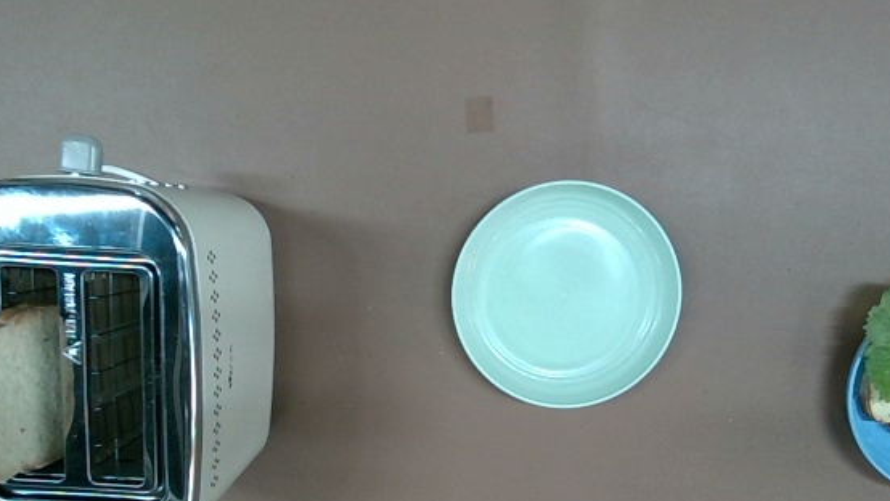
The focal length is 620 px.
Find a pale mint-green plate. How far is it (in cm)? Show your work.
Position in the image: (564, 296)
Edge pixels: (452, 294), (681, 294)
Size in pixels = 681 - 452 = 229 px
Physical size ≈ 19.9 cm
Depth = focal length * physical size / size in pixels = 620 * 19.9 / 229 = 53.9 cm
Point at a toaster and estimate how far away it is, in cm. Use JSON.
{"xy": [228, 339], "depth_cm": 43.8}
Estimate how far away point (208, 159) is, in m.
0.546
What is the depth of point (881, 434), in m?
0.570
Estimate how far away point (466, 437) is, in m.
0.583
